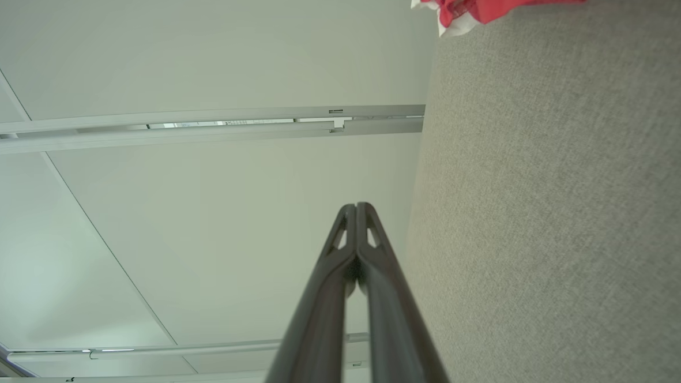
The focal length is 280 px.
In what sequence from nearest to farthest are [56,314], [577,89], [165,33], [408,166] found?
[577,89] < [165,33] < [408,166] < [56,314]

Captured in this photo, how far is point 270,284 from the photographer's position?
1057 mm

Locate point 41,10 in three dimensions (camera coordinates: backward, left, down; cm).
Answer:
(-54.6, 60.9, -36.8)

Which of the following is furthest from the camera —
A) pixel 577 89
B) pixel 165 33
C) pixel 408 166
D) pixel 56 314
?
pixel 56 314

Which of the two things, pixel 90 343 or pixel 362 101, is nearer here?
pixel 362 101

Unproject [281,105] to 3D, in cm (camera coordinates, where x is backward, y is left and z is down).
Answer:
(-69.8, 14.3, -21.0)

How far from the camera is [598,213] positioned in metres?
0.131

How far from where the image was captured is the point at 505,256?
204 millimetres

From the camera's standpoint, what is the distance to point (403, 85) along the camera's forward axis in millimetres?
689

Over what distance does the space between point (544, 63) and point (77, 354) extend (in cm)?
187.8

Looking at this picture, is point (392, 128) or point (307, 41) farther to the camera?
point (392, 128)

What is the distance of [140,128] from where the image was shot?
0.703 m

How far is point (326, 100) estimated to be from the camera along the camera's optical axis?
0.699m

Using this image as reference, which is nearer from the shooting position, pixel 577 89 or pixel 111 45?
pixel 577 89

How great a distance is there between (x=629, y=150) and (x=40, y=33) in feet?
3.062

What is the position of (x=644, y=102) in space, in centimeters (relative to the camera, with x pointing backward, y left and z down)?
(-10.7, -12.3, -3.6)

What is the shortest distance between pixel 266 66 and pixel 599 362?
0.697m

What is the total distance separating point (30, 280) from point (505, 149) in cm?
146.8

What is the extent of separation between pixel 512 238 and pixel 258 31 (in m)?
0.628

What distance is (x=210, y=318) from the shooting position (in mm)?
1156

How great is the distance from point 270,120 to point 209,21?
0.782 feet

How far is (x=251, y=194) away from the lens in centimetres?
82.9

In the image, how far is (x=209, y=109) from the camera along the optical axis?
68.8cm
